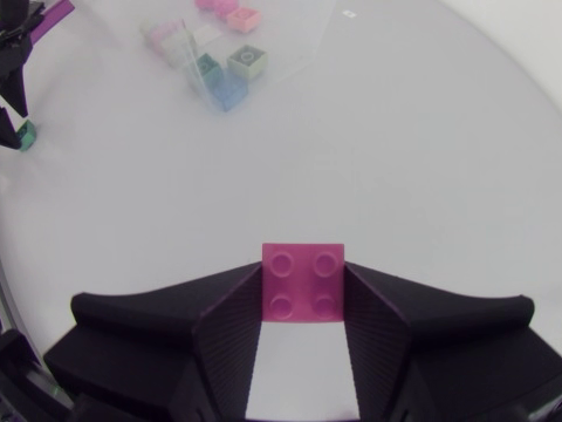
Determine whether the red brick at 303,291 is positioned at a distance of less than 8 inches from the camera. Yes.
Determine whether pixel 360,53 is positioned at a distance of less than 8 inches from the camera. No.
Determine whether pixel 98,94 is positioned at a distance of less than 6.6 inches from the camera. No.
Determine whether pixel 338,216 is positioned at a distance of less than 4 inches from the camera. No.
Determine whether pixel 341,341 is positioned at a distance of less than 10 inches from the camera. Yes.
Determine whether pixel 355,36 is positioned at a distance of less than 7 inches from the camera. No.
